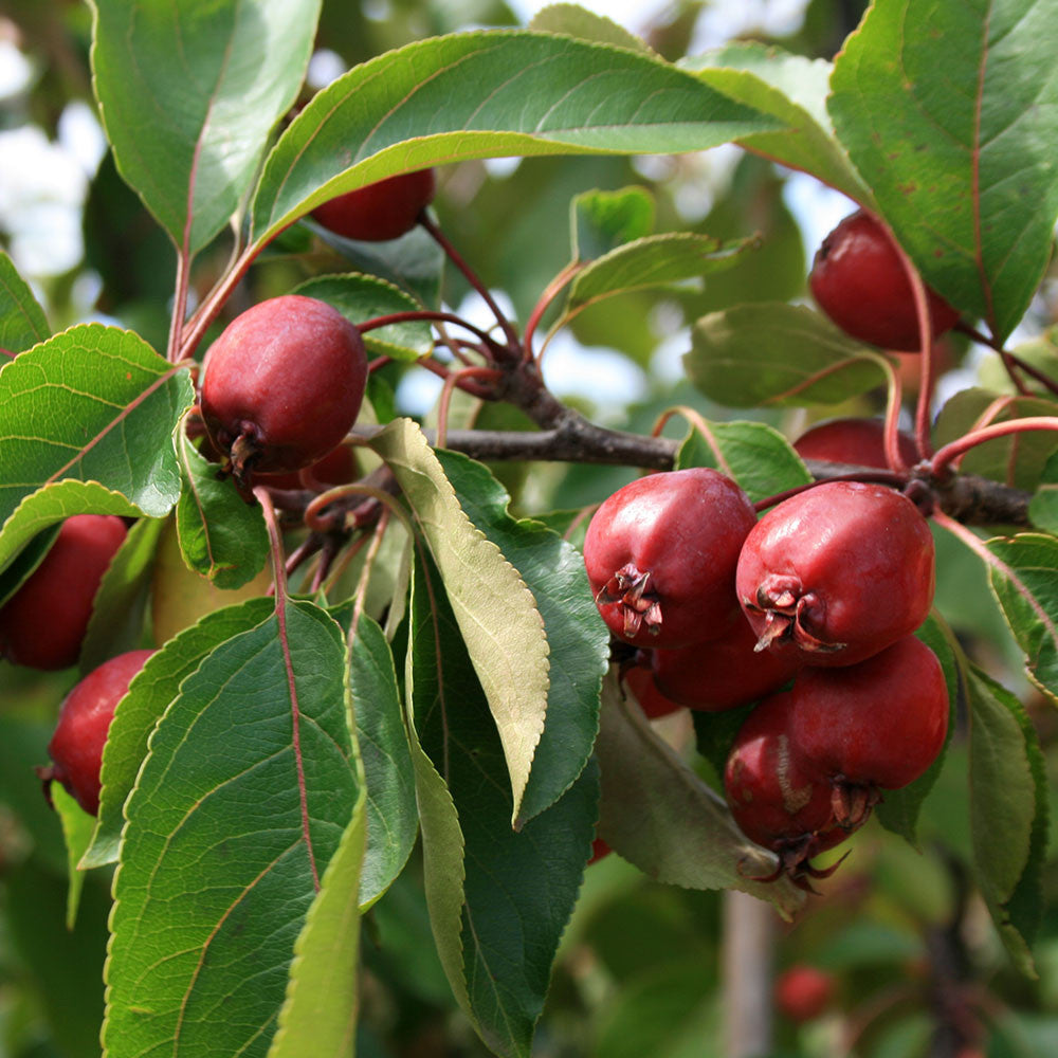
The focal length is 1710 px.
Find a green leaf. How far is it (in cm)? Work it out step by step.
Pixel: (489, 114)
Endpoints: (277, 144), (772, 119)
Span in pixels = √((772 − 277)² + (144 − 119)²) = 496 px
Physical span ≈ 7.7 cm
Distance = focal length × physical span / span in pixels = 1710 × 7.7 / 496 = 26.5 cm
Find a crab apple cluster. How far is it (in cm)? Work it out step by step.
Pixel: (781, 640)
Endpoints: (660, 475), (886, 786)
Span in pixels = √((886 − 660)² + (786 − 475)²) = 384 px
Physical span ≈ 5.6 cm
Distance = focal length × physical span / span in pixels = 1710 × 5.6 / 384 = 24.9 cm
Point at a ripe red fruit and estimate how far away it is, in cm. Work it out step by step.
Pixel: (837, 572)
Endpoints: (742, 604), (932, 541)
Span in pixels = √((932 − 742)² + (604 − 541)²) = 200 px
Physical span ≈ 2.8 cm
Distance = focal length × physical span / span in pixels = 1710 × 2.8 / 200 = 23.9 cm
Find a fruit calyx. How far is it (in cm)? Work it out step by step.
Pixel: (789, 615)
Endpoints: (761, 583), (825, 653)
Span in pixels = √((825 − 761)² + (653 − 583)²) = 95 px
Physical span ≈ 1.3 cm
Distance = focal length × physical span / span in pixels = 1710 × 1.3 / 95 = 23.4 cm
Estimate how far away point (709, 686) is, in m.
0.263
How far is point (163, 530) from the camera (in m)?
0.297
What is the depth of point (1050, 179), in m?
0.287
